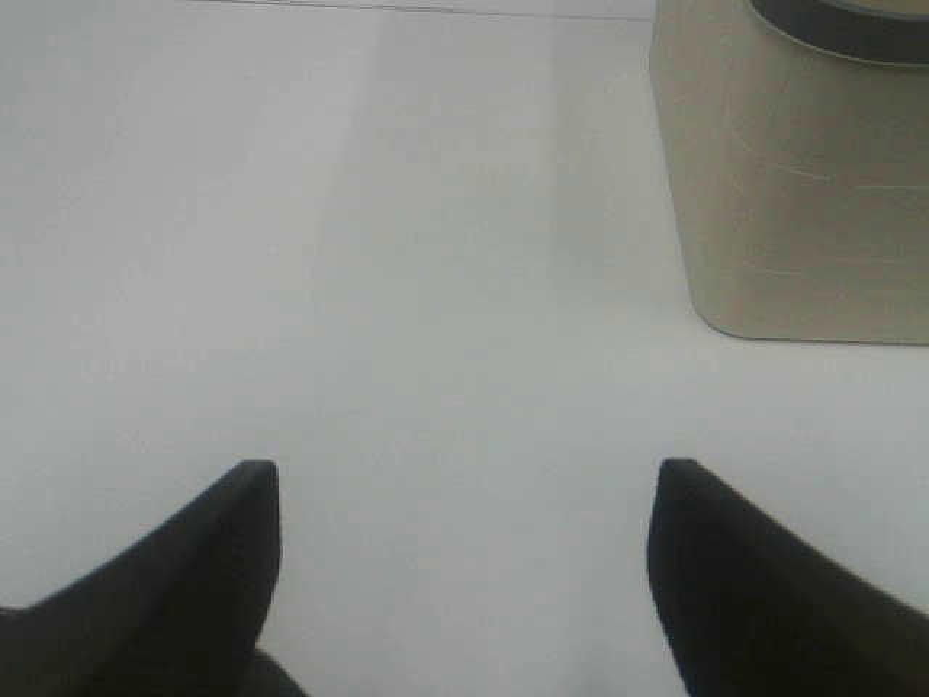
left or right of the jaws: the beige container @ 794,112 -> Right.
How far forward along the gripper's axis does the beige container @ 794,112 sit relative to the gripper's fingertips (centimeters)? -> Roughly 21.4 cm.
